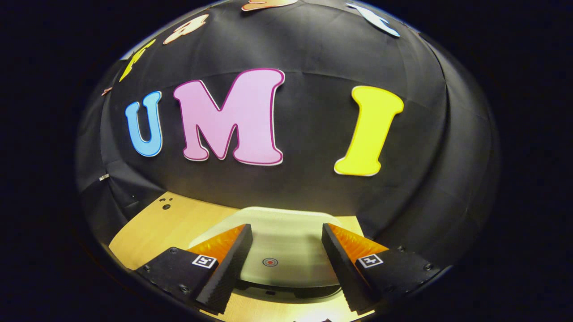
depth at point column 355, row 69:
0.247 meters
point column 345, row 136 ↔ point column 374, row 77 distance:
0.213 meters
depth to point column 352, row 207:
0.513 meters
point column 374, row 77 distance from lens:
0.248 meters
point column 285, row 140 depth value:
0.374 meters
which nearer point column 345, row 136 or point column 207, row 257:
point column 207, row 257
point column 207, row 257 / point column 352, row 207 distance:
0.565 meters
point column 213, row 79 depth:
0.280 meters
